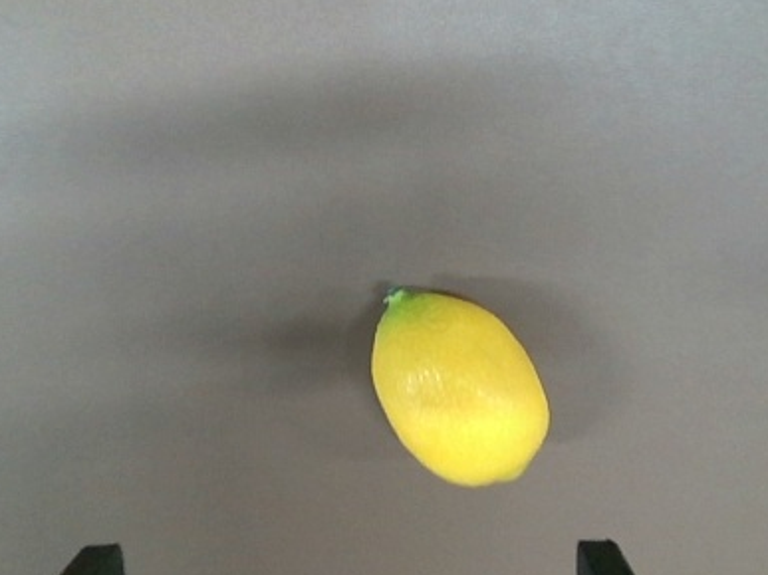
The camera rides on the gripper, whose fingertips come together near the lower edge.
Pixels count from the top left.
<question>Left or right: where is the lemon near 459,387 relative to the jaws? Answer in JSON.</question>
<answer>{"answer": "right"}</answer>
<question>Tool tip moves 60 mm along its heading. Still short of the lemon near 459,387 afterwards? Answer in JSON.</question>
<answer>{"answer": true}</answer>
